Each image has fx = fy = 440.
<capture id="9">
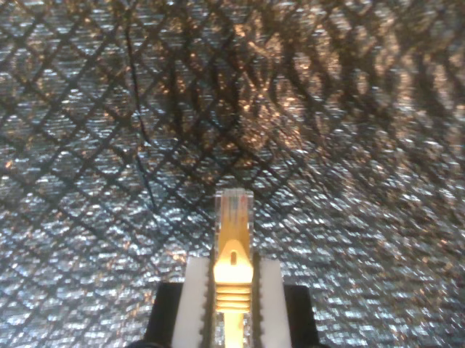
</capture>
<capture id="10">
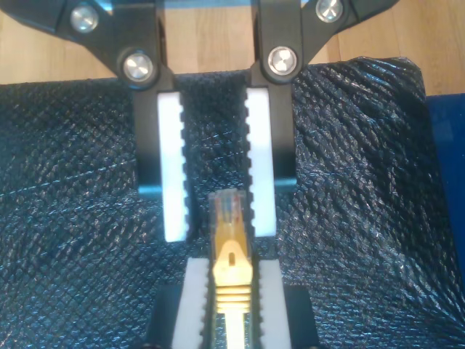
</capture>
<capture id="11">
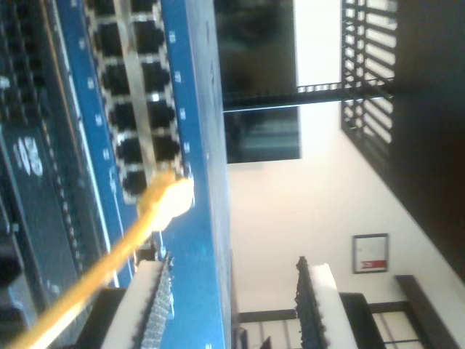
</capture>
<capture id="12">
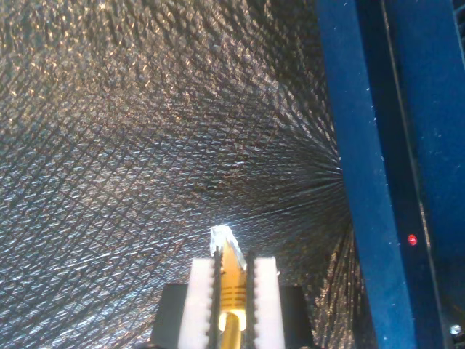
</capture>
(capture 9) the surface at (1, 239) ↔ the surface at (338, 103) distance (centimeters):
11.8
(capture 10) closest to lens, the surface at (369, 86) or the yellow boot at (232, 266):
yellow boot at (232, 266)
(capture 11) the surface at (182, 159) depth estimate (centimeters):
17.6
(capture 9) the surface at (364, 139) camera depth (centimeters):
14.9
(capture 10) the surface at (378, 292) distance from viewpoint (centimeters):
43.5
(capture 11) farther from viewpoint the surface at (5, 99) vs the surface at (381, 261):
surface at (381, 261)
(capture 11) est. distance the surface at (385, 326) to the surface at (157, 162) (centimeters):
396.2
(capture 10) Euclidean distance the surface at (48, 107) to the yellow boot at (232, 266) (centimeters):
41.2
